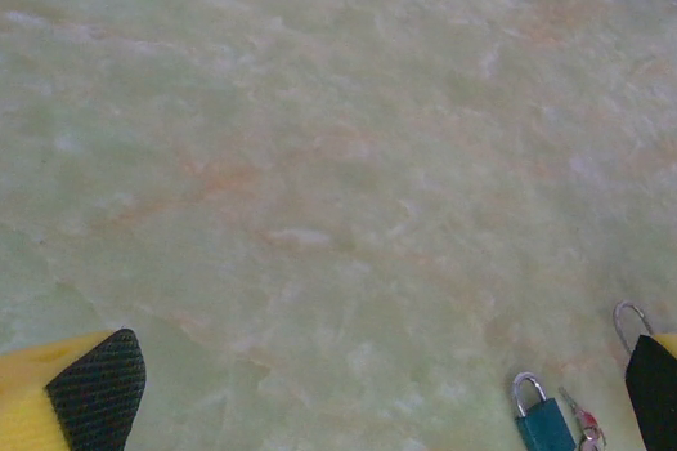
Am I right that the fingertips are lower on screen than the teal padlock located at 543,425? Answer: No.
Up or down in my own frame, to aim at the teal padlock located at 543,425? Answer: It's down.
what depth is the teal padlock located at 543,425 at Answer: That's 24.4 cm.
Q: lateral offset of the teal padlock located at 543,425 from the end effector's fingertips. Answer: About 7.6 cm right, I think.
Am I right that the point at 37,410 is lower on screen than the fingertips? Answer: Yes.
